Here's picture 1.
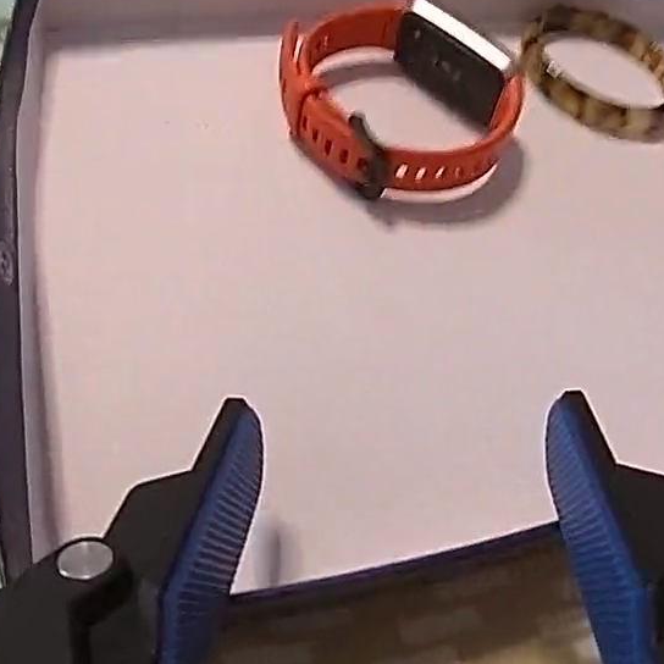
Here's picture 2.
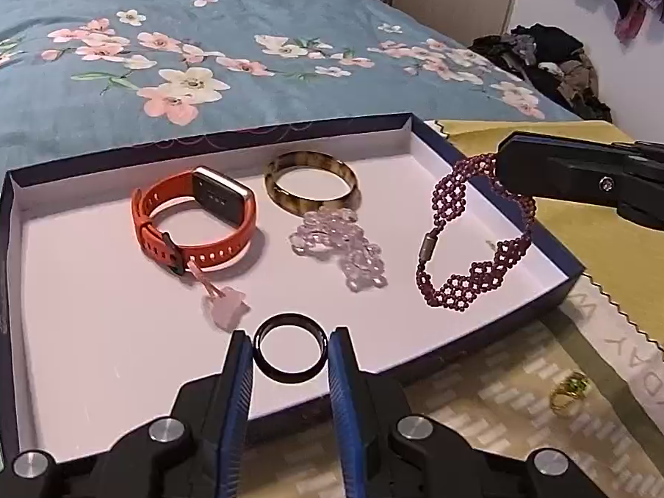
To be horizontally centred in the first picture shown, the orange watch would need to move left.
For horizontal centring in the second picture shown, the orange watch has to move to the right.
